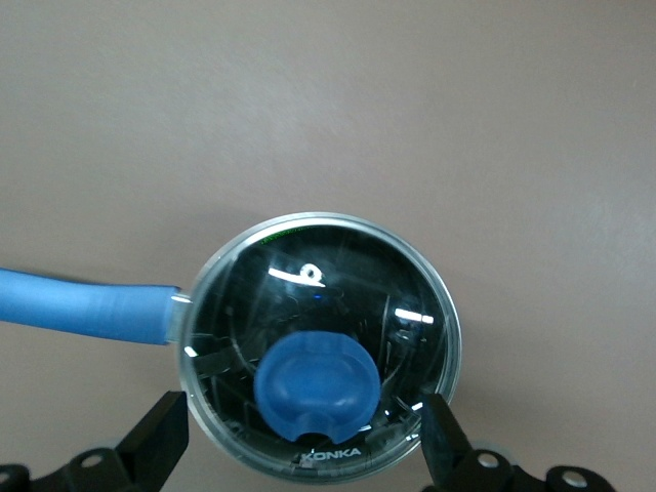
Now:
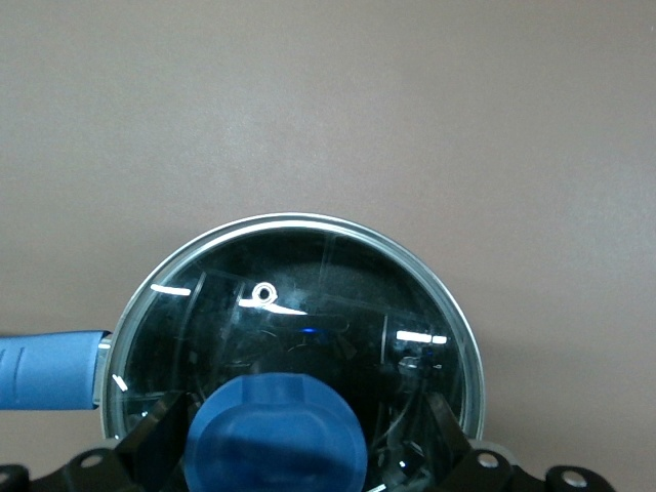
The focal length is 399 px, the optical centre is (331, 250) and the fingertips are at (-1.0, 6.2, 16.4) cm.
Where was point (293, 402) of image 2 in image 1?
[333, 352]
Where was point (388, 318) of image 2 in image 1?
[390, 298]
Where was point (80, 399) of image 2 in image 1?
[157, 336]
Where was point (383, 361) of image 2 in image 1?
[384, 331]
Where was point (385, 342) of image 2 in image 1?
[386, 317]
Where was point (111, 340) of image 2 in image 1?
[189, 296]
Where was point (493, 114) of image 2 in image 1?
[495, 139]
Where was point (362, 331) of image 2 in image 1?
[370, 306]
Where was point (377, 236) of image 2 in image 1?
[398, 237]
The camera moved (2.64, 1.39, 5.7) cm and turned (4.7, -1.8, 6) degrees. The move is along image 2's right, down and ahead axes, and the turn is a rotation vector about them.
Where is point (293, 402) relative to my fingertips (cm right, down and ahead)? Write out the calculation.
Match in image 1: (333, 352)
Lens distortion: small
Without the rotation = (333, 352) rotated by (-4.7, 1.8, -6) degrees = (358, 386)
Disparity in x = 358 - 293 = 65 px
Pixels from centre = 358 - 331 = 27 px
Depth = (focal length * move right - pixels from centre * move ahead) / disparity = (399 * 2.64 - 27 * 5.7) / 65 = (1053.36 - 153.9) / 65 = 899.46 / 65 = 13.8 cm
Right of the camera = (x - centre x) * depth / focal length = (293 - 331) * 13.8 / 399 = -1.3 cm
Down from the camera = (y - centre y) * depth / focal length = (402 - 250) * 13.8 / 399 = 5.3 cm
Offset = (right, down, depth) - fingertips = (-1.3, 5.3, 13.8) - (-1.0, 6.2, 16.4) = (-0.3, -0.9, -2.6) cm
Between the fingers? maybe
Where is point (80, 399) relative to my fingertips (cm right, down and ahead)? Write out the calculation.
Match in image 1: (157, 336)
Lens distortion: small
Without the rotation = (157, 336) rotated by (-4.7, 1.8, -6) degrees = (180, 387)
Disparity in x = 180 - 80 = 100 px
Pixels from centre = 180 - 331 = -151 px
Depth = (focal length * move right - pixels from centre * move ahead) / disparity = (399 * 2.64 - (-151) * 5.7) / 100 = (1053.36 - (-860.7)) / 100 = 1914.06 / 100 = 19.1 cm
Right of the camera ~ -12.2 cm
Down from the camera ~ 7.2 cm
Offset = (right, down, depth) - fingertips = (-12.2, 7.2, 19.1) - (-1.0, 6.2, 16.4) = (-11.2, 1.0, 2.7) cm
Between the fingers? no
